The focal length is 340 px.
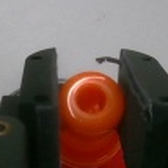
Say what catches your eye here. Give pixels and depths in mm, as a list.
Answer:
- orange knob (90, 102): 104 mm

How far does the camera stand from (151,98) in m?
0.081

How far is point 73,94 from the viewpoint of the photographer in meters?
0.101

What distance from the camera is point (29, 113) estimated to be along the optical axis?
0.077m

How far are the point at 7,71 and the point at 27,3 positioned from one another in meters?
0.043

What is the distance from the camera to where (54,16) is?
0.592ft

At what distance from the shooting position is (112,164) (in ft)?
0.432

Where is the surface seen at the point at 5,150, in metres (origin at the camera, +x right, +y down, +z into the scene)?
(-0.016, 0.013, 0.066)

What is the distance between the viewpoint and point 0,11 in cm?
17.7

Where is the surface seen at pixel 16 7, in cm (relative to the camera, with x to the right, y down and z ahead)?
(-3.6, -4.0, 18.0)

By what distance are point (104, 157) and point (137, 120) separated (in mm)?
22

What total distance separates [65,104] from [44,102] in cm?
2.3

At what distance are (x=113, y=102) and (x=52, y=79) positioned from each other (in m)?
0.022

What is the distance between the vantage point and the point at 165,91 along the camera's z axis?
0.084 meters

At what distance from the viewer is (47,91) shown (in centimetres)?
8.1
